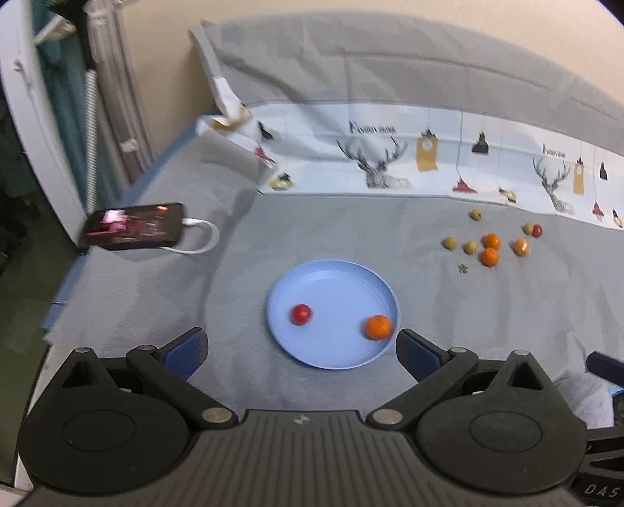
- Pick the larger one by real-world size: the small orange at (x=378, y=328) or the blue plate at (x=343, y=293).
- the blue plate
- From the viewpoint of the camera, is the phone to the right or left of the yellow-brown round fruit at (x=471, y=247)?
- left
- With the phone as the goal, is the required motion of the red tomato at (x=302, y=312) to the left or to the right in the image?
- left
